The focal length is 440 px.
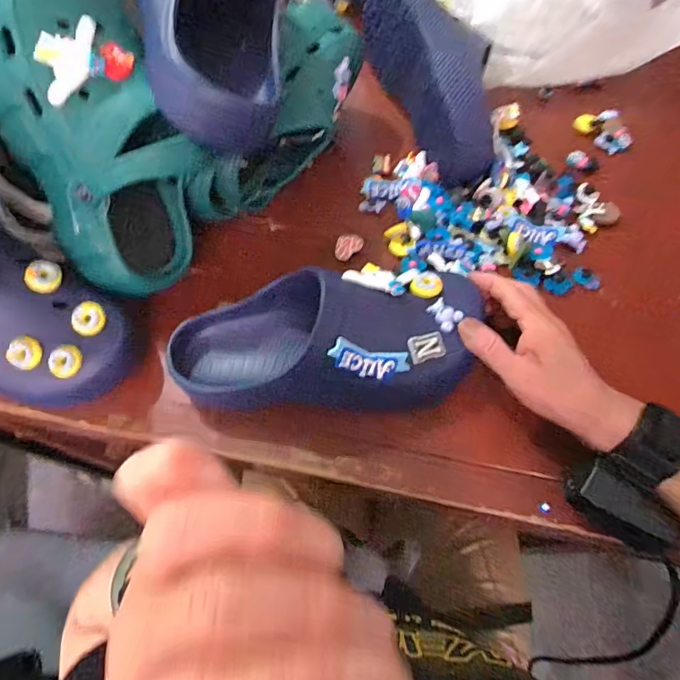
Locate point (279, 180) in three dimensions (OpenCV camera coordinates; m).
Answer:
(-0.063, -0.168, 0.458)

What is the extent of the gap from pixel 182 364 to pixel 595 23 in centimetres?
58.8

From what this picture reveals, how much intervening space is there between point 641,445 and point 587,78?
45.7cm

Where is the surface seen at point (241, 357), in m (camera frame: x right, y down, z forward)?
(-0.085, 0.015, 0.375)

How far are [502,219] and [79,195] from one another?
0.367 m

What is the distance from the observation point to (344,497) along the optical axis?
66.4cm

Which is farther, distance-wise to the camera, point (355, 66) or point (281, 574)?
point (355, 66)

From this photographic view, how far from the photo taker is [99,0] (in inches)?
12.54

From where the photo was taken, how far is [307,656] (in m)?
0.097

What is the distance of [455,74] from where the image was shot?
457 millimetres

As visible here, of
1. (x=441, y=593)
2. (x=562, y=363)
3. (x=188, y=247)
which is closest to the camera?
(x=562, y=363)

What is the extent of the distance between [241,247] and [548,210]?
313 mm

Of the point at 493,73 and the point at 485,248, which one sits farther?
the point at 493,73

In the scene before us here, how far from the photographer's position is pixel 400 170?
477 mm

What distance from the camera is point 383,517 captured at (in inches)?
25.59

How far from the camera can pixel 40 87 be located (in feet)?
0.997

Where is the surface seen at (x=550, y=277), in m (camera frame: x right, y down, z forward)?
(0.195, -0.058, 0.405)

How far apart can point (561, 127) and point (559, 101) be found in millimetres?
53

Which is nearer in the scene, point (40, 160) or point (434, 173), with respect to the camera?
point (40, 160)

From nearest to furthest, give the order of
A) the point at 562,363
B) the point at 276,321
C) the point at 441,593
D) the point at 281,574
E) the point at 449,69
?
the point at 281,574
the point at 562,363
the point at 276,321
the point at 449,69
the point at 441,593

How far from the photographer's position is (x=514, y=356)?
0.318 m

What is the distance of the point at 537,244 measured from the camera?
0.423m

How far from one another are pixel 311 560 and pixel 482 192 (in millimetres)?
414
